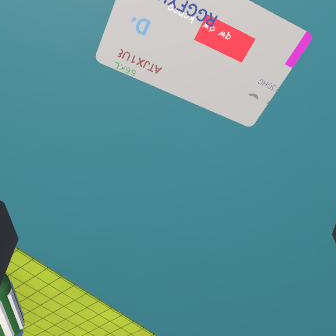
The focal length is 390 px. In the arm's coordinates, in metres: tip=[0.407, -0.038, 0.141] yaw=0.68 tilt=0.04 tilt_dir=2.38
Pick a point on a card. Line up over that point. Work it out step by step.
Card: pixel (198, 38)
Spot straight below the gripper: (175, 55)
Offset right in the picture ≈ 0.010 m
Offset up in the picture ≈ 0.007 m
Picture right, in the arm's axes = (cos(yaw), sin(yaw)) = (cos(0.68), sin(0.68)) = (0.778, 0.629)
Picture up, in the arm's axes = (-sin(yaw), cos(yaw)) = (-0.629, 0.778)
Move = offset right * picture right + offset up * picture up = 0.010 * (0.778, 0.629) + 0.007 * (-0.629, 0.778) = (0.003, 0.012) m
New position = tip + move = (0.407, -0.038) + (0.003, 0.012) = (0.410, -0.026) m
Distance to move = sqrt(0.003^2 + 0.012^2) = 0.012 m
Already lined up (within 0.02 m)? 0.012 < 0.02, so yes
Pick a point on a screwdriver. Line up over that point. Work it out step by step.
Screwdriver: pixel (6, 312)
Spot straight below the gripper: (175, 55)
Offset right in the picture ≈ -0.117 m
Offset up in the picture ≈ -0.174 m
Picture right, in the arm's axes = (cos(yaw), sin(yaw)) = (cos(0.68), sin(0.68)) = (0.778, 0.629)
Picture up, in the arm's axes = (-sin(yaw), cos(yaw)) = (-0.629, 0.778)
Move = offset right * picture right + offset up * picture up = -0.117 * (0.778, 0.629) + (-0.174) * (-0.629, 0.778) = (0.018, -0.209) m
New position = tip + move = (0.407, -0.038) + (0.018, -0.209) = (0.425, -0.247) m
Distance to move = sqrt(0.018^2 + (-0.209)^2) = 0.210 m
Already lined up (within 0.02 m)? 0.210 >= 0.02, so no
